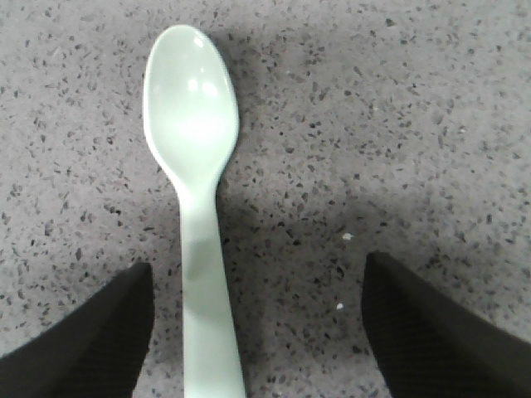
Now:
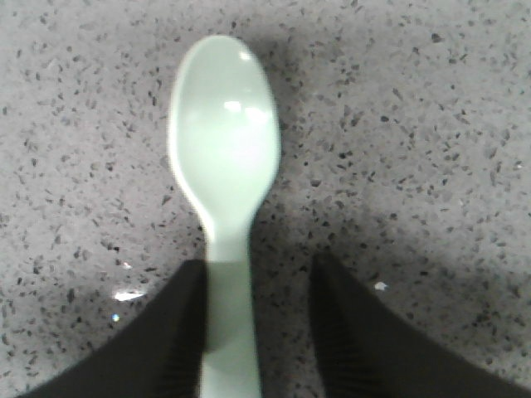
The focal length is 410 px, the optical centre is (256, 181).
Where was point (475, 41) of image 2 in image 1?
[423, 24]
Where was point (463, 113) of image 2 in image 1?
[414, 86]
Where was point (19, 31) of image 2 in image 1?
[26, 23]
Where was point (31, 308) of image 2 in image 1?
[44, 265]
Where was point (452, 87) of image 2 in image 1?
[404, 64]
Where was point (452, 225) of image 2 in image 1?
[407, 183]
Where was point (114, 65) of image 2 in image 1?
[111, 51]
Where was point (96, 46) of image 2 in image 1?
[95, 35]
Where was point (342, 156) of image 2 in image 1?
[312, 126]
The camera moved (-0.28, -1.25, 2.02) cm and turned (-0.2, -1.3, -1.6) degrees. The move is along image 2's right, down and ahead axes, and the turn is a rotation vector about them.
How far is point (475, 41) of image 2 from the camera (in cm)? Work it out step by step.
In image 1: (423, 24)
Lens distortion: small
Corrected for the turn = (423, 24) rotated by (0.2, 1.3, 1.6) degrees = (439, 26)
Shift in x = 439 − 475 = -36 px
Pixels from centre = 439 − 256 = 183 px
Depth = (focal length × move right − pixels from centre × move ahead) ÷ shift = (410 × (-0.28) − 183 × 2.02) ÷ (-36) = (-114.8 − 369.66) ÷ (-36) = -484.46 ÷ (-36) = 13.5 cm
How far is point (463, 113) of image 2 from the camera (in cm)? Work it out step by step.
In image 1: (414, 86)
Lens distortion: small
Corrected for the turn = (414, 86) rotated by (0.2, 1.3, 1.6) degrees = (428, 88)
Shift in x = 428 − 463 = -35 px
Pixels from centre = 428 − 256 = 172 px
Depth = (focal length × move right − pixels from centre × move ahead) ÷ shift = (410 × (-0.28) − 172 × 2.02) ÷ (-35) = (-114.8 − 347.44) ÷ (-35) = -462.24 ÷ (-35) = 13.2 cm
